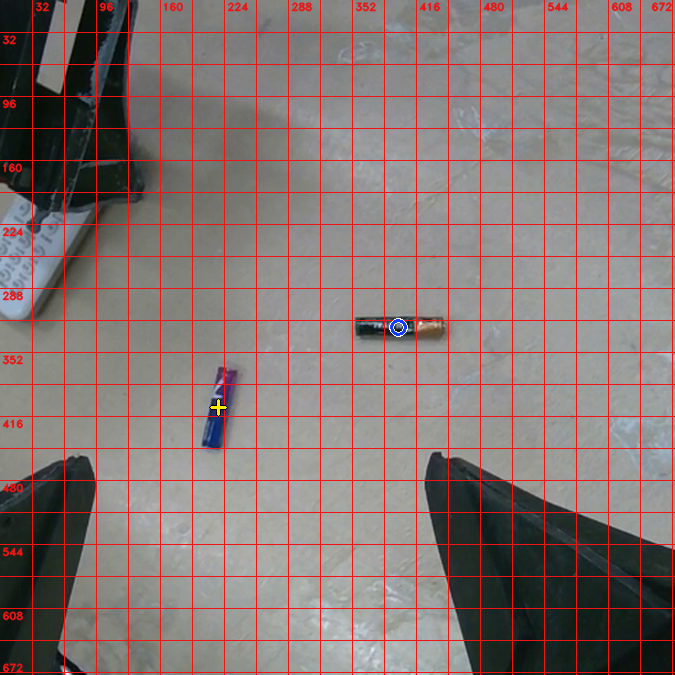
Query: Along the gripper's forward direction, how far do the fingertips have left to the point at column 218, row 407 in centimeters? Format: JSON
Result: {"answer_cm": 11.5}
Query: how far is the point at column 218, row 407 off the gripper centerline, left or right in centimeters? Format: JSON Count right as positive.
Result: {"right_cm": -2.3}
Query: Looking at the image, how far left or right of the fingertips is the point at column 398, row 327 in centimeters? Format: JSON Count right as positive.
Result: {"right_cm": 6.7}
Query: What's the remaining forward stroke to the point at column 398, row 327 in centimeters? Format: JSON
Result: {"answer_cm": 13.0}
